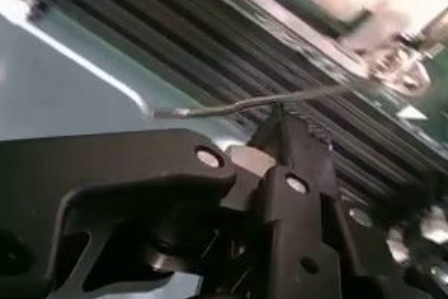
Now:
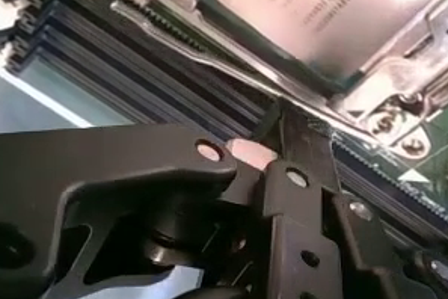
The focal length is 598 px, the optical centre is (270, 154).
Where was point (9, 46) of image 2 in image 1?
out of view
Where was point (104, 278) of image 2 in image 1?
on the gripper
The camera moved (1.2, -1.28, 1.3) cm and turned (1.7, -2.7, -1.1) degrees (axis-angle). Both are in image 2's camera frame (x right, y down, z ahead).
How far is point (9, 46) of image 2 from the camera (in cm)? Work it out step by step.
Match in image 1: out of view, so can't triangulate
Estimated depth ≈ 15.9 cm
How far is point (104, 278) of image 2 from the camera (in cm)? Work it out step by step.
Match in image 1: it moves with the camera, so can't triangulate
Estimated depth ≈ 10.2 cm
